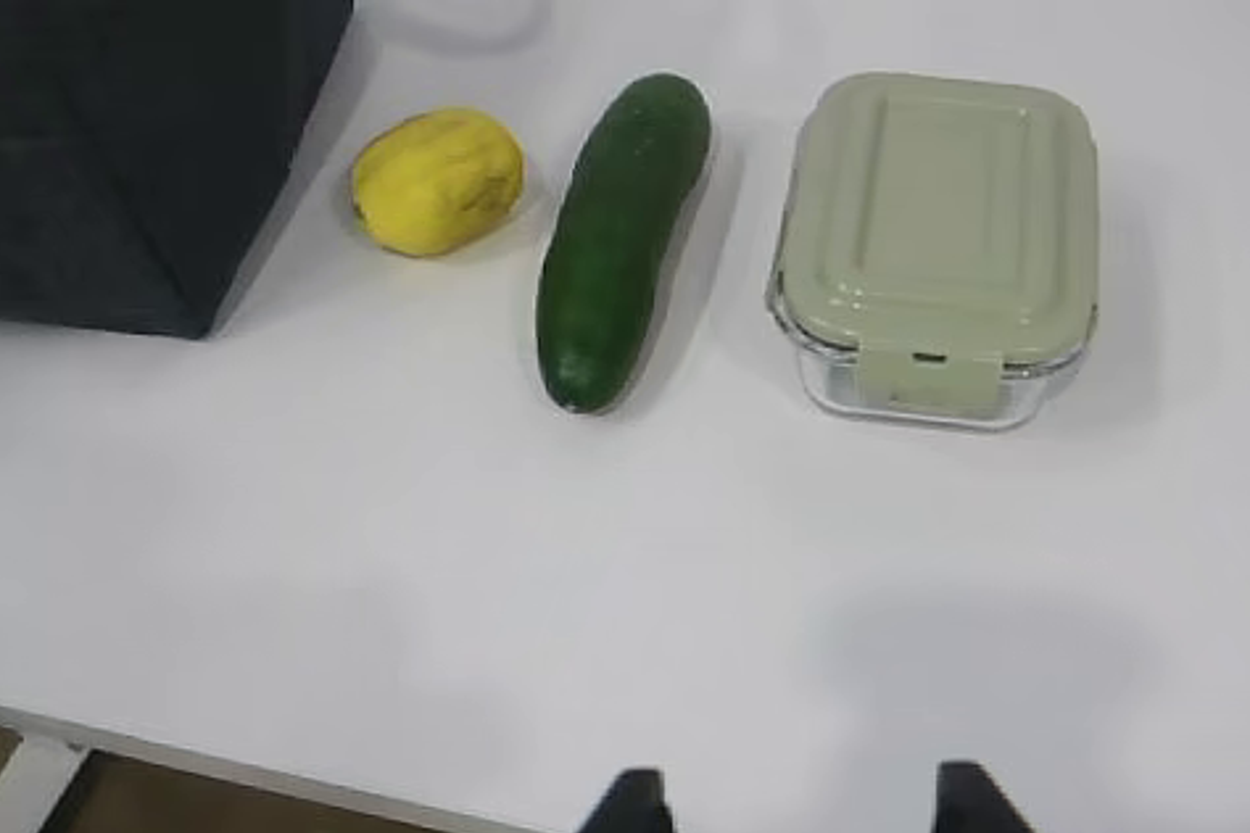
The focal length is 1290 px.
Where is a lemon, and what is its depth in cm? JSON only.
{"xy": [439, 180], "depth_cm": 46.3}
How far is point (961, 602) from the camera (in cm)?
40.3
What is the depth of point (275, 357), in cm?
45.5
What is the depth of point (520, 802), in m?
0.361
